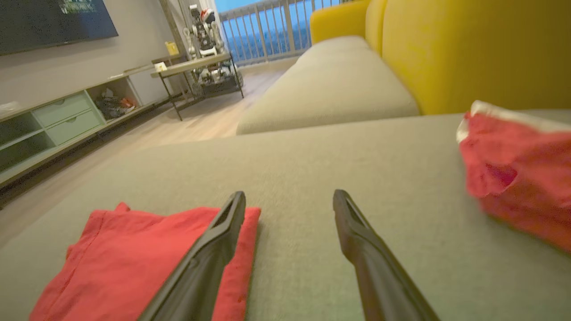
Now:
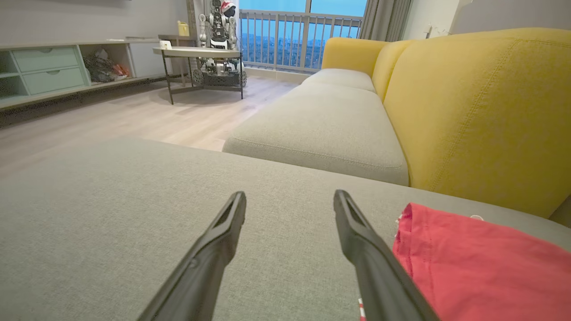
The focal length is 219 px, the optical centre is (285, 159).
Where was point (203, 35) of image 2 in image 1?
[192, 48]
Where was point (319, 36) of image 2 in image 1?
[302, 16]
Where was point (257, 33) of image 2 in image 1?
[242, 33]
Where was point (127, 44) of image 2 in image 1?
[127, 77]
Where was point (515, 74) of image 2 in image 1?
out of view
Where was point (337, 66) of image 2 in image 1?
[326, 37]
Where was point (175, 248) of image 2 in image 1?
[212, 206]
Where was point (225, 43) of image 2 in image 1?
[213, 50]
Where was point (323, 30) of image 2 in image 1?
[304, 8]
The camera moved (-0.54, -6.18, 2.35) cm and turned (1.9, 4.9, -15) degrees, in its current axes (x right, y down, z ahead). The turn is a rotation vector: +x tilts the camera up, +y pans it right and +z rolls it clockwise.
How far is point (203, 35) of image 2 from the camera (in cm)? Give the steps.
Same point in image 1: (192, 48)
Lens distortion: small
Without the rotation = (192, 48) rotated by (-1.9, -4.9, 15) degrees = (203, 30)
Disparity in y = 30 - 35 = -5 px, too small to triangulate
Depth by eye ~ 228.4 cm
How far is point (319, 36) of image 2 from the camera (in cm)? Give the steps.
Same point in image 1: (302, 16)
Lens distortion: small
Without the rotation = (302, 16) rotated by (-1.9, -4.9, 15) degrees = (318, 34)
Disparity in y = 34 - 36 = -2 px, too small to triangulate
Depth by eye ~ 288.7 cm
